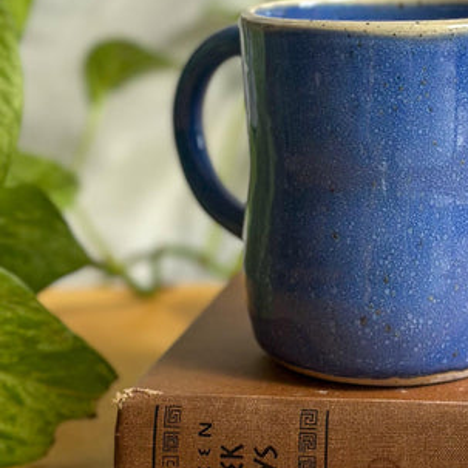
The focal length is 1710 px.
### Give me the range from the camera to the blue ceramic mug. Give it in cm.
Close to 44.1 centimetres.

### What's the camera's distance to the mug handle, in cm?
Approximately 49.1 centimetres.

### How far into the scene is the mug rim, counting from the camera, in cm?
Maybe 43.5 centimetres.

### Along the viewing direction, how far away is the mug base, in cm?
44.7 centimetres.

